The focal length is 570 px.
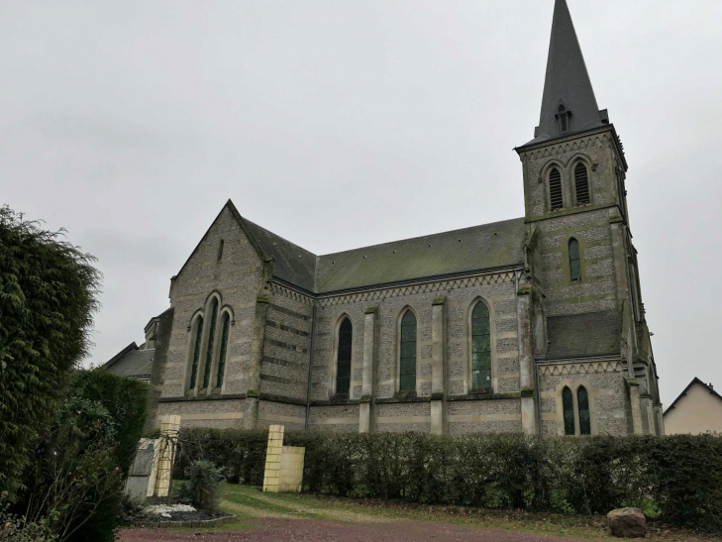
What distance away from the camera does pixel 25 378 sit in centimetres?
802

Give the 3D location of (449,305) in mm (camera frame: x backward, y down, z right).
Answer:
(-29121, 1762, 4471)

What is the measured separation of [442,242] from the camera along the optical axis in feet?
110

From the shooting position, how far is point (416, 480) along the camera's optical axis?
18388 mm

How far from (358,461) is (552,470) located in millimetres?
6384

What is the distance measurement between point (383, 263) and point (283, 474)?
16.2 meters

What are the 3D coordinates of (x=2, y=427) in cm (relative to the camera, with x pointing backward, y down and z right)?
(-763, 208, -476)

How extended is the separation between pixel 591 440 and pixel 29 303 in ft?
48.8

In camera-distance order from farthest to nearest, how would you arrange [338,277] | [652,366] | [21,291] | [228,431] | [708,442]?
1. [338,277]
2. [652,366]
3. [228,431]
4. [708,442]
5. [21,291]

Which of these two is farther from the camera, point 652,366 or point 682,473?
point 652,366

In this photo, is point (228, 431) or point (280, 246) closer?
point (228, 431)

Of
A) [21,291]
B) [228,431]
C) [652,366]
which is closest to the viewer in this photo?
[21,291]

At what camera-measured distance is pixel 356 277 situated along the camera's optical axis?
111 feet

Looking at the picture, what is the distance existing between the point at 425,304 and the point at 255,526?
17749mm

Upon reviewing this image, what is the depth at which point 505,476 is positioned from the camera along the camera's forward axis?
17.1m

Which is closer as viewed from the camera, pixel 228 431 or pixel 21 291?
pixel 21 291

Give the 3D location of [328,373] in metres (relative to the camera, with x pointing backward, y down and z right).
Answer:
(-31.25, 5.56, -1.78)

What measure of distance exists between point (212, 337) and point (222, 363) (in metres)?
1.65

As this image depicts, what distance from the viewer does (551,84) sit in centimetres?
3421

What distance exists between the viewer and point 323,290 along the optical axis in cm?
3366

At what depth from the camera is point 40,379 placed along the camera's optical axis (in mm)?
8254

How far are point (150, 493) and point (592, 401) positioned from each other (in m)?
17.4

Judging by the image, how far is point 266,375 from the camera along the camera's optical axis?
94.0ft
